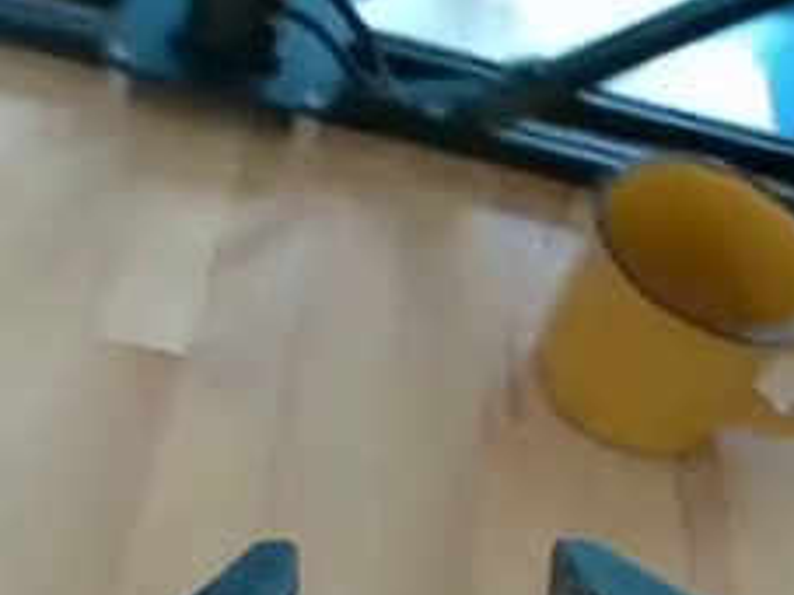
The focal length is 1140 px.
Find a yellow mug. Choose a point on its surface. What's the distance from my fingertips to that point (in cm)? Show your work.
Where the fingertips would meet: at (419, 584), depth: about 11.0 cm
Yellow mug: at (690, 323), depth: about 47.3 cm
Ahead = object depth - fingertip depth = 47.3 - 11.0 = 36.3 cm
Right of the fingertips: about 14.7 cm
Down from the fingertips: about -4.5 cm
Total distance = sqrt(ahead^2 + right^2 + down^2) = sqrt(36.3^2 + 14.7^2 + (-4.5)^2) = 39.4 cm
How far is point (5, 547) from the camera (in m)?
0.44
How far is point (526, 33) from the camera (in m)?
0.70
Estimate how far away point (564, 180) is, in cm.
65.8
